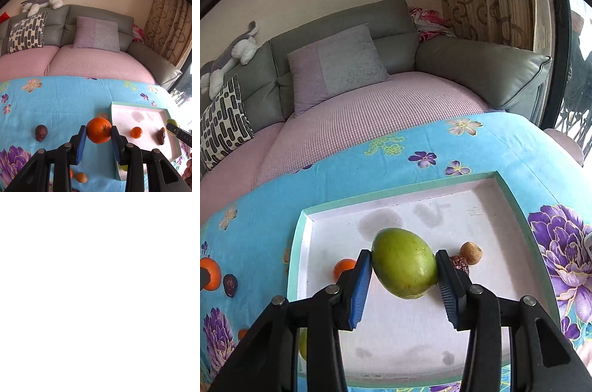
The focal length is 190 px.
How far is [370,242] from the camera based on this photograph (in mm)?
231

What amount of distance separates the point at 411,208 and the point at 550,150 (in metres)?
0.313

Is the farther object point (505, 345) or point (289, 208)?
point (289, 208)

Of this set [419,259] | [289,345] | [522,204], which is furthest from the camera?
[522,204]

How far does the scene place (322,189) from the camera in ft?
1.025

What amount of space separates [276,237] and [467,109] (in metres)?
0.527

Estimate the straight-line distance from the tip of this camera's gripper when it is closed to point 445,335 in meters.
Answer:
0.110

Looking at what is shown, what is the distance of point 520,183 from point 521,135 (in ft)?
0.500

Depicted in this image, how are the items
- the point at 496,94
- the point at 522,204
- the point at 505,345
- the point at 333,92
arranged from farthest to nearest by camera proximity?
the point at 333,92
the point at 496,94
the point at 522,204
the point at 505,345

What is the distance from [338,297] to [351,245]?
0.164 metres

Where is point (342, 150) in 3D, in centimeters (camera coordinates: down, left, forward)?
(-10.7, 12.3, 40.7)

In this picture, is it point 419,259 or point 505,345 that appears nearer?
point 419,259

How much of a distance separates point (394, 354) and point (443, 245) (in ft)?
0.457

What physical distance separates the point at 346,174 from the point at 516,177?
289 millimetres

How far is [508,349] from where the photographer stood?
0.116 m

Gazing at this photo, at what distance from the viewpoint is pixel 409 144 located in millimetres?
347

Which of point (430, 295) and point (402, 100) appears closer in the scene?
point (430, 295)

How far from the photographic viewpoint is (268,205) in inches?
12.53

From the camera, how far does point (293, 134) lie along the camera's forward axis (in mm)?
500

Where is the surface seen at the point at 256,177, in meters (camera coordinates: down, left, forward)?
(-0.065, 0.435, 0.456)

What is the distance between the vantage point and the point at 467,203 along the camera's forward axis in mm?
242

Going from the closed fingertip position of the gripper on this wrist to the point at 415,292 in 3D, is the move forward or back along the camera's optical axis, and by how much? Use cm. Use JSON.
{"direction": "back", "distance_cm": 3.0}

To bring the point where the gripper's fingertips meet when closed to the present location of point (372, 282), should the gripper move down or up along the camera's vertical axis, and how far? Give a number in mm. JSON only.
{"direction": "down", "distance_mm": 56}

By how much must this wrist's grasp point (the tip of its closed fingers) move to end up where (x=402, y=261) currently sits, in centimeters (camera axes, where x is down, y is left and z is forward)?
(-0.8, 0.2, -2.8)

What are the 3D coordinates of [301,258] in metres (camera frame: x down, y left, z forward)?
(0.084, 0.130, 0.219)

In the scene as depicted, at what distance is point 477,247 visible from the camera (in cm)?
18.1

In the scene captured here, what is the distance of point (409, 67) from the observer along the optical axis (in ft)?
2.461
